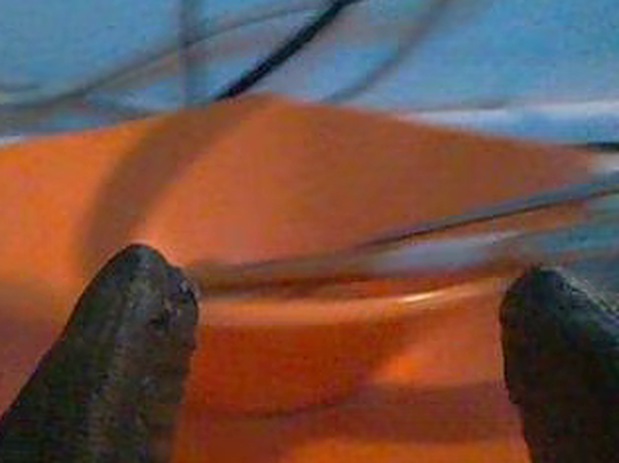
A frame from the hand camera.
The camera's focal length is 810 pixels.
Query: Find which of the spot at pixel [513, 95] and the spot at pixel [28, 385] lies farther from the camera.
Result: The spot at pixel [513, 95].
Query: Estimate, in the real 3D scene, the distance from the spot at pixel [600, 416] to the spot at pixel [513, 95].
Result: 14.1 in.
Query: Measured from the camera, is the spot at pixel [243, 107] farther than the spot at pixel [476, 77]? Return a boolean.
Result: False
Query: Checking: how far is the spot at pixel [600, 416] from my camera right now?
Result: 3.0 in.
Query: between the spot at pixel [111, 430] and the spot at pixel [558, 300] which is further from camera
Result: The spot at pixel [558, 300].
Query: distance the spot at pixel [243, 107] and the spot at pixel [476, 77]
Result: 5.7 in.
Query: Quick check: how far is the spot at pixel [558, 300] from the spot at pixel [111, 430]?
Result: 2.0 in.
